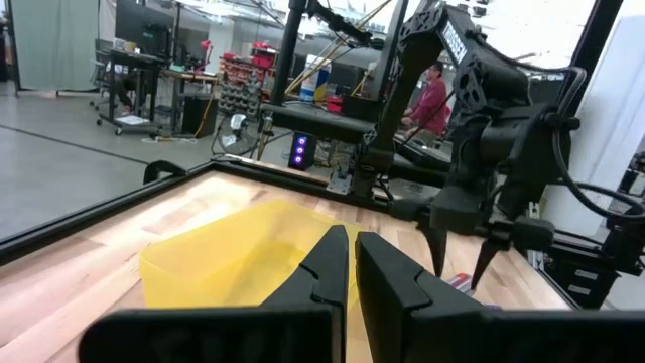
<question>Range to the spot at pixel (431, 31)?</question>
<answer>55.0 centimetres.</answer>
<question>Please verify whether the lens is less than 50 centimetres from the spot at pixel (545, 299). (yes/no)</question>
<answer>No.</answer>
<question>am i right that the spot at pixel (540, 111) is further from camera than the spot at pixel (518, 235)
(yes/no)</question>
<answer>No.</answer>
